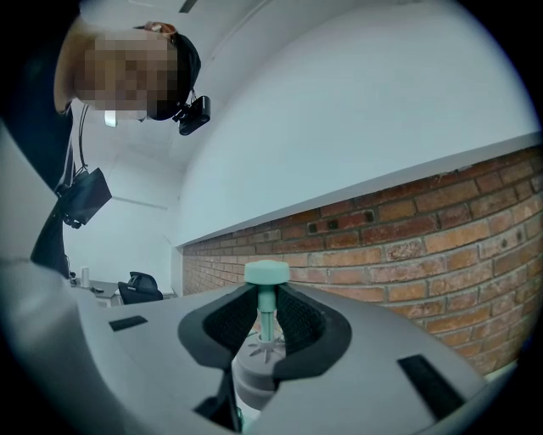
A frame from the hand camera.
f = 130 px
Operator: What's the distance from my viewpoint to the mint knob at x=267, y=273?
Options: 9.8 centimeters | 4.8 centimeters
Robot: 9.8 centimeters
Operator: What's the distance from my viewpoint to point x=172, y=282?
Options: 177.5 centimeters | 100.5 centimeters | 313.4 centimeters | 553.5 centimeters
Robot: 177.5 centimeters
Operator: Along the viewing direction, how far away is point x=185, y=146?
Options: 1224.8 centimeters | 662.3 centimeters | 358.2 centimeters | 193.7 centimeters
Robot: 193.7 centimeters
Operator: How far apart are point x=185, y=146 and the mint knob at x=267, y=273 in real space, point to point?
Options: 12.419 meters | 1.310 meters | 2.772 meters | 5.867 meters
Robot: 2.772 meters
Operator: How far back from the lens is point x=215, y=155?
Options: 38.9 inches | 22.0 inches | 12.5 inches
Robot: 38.9 inches
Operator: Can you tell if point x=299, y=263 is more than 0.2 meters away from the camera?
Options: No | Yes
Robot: Yes
